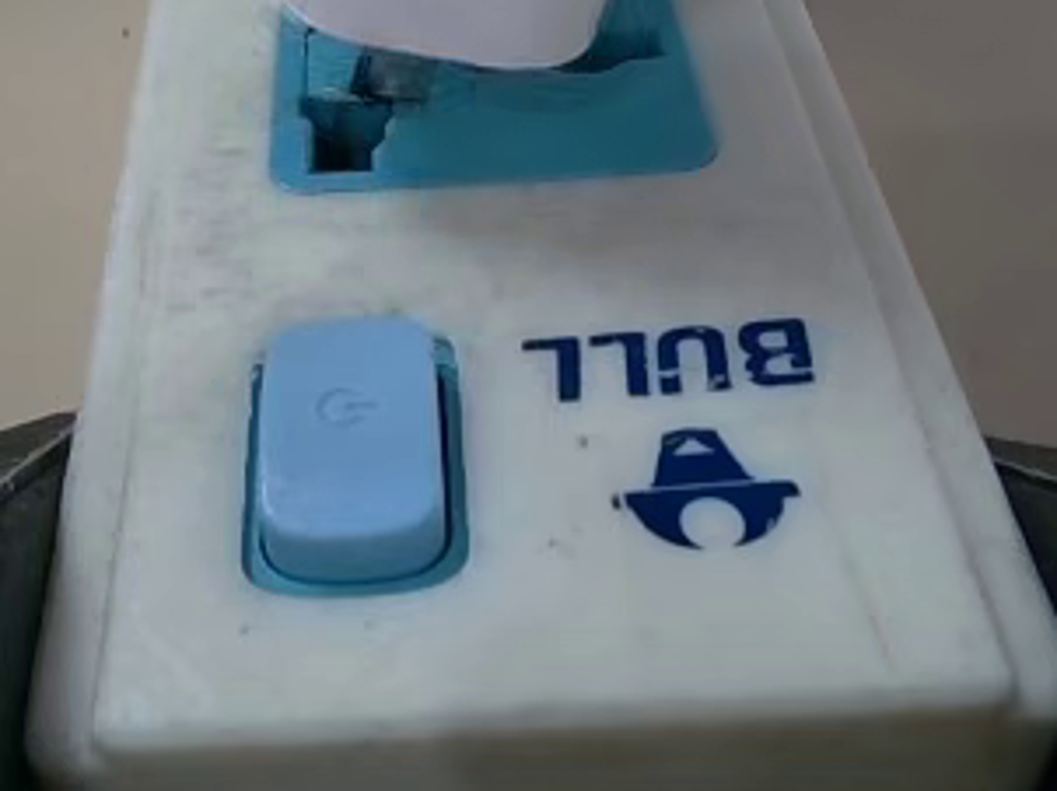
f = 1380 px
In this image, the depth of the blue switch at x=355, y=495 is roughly 7 cm.
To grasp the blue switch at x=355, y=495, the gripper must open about 1 cm.
